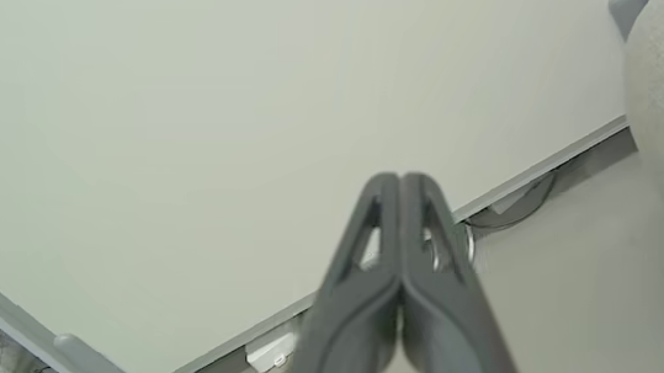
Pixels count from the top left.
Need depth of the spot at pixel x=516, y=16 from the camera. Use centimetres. Depth: 70.6 cm.
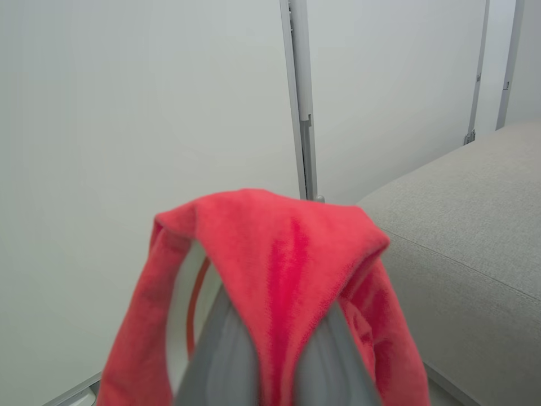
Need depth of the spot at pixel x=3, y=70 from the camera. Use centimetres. Depth: 40.3 cm.
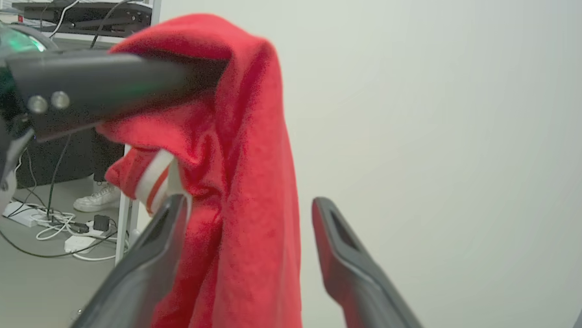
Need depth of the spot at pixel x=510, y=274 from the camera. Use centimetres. Depth: 57.3 cm.
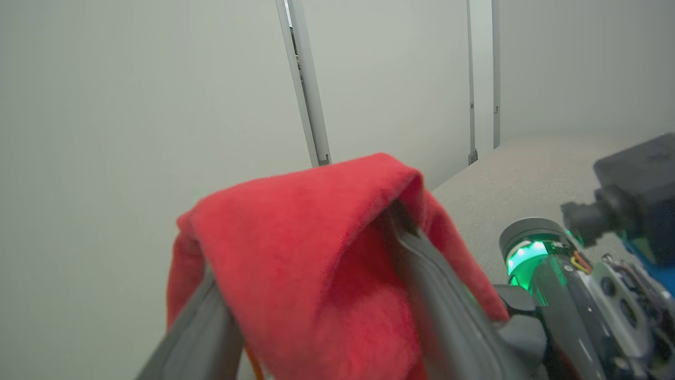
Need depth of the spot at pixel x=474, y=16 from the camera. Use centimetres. Depth: 122.3 cm.
